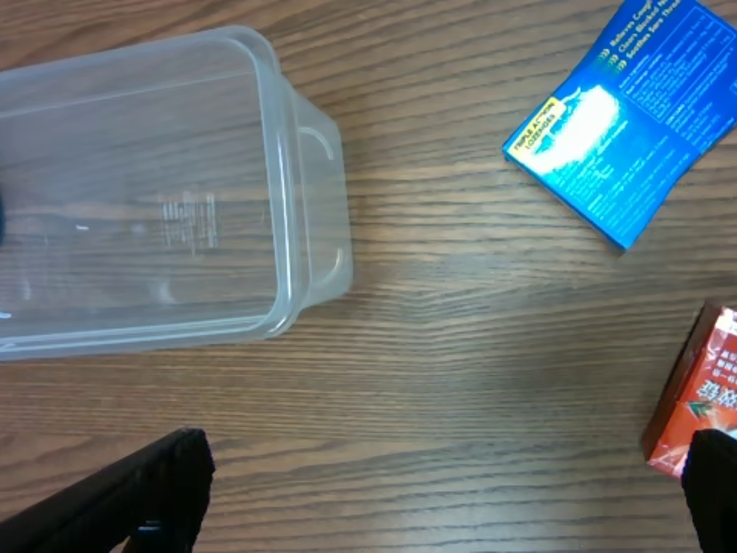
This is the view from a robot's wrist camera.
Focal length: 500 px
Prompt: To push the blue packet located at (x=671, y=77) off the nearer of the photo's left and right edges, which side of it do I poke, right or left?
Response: Left

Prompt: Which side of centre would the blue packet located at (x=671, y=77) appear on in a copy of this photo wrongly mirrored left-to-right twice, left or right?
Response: Right

